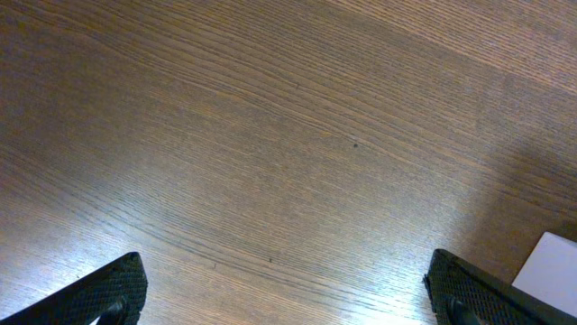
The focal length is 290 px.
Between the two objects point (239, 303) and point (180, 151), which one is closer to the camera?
point (180, 151)

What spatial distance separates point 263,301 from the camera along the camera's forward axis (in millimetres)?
308

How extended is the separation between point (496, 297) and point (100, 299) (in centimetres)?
9.4

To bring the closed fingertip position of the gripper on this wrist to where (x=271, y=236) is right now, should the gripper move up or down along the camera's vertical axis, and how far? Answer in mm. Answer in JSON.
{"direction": "down", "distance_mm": 39}

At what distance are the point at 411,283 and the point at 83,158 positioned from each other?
351 mm

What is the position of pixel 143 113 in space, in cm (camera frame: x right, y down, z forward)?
(-13.7, -4.7, 27.3)

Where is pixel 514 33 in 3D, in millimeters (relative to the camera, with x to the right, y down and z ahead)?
(189, -109, 244)

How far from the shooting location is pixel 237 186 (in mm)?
283

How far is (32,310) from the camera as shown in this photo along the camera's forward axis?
2.38 inches

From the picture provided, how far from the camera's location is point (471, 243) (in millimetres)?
283

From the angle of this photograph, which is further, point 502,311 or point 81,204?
point 81,204

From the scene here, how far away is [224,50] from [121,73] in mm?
99

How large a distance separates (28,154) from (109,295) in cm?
30.2

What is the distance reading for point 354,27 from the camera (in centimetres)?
24.9

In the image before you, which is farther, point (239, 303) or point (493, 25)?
point (239, 303)

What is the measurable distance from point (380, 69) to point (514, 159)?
5.84 inches

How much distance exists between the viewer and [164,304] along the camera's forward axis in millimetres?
314

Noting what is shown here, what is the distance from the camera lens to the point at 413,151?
0.879 ft

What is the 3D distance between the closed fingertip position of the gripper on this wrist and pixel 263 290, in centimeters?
23.3

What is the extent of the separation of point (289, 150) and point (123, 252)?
0.675 ft

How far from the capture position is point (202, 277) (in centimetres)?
30.5

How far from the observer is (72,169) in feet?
0.944

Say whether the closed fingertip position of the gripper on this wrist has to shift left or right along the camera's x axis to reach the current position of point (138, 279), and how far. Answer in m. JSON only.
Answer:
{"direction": "left", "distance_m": 0.046}

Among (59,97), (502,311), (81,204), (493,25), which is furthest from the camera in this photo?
(81,204)

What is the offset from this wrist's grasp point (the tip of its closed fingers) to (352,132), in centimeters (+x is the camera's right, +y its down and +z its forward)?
(5.8, -6.2, 17.2)

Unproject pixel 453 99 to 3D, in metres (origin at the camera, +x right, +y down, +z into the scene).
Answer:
(0.145, -0.056, 0.257)

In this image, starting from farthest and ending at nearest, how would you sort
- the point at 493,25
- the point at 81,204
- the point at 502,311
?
1. the point at 81,204
2. the point at 493,25
3. the point at 502,311
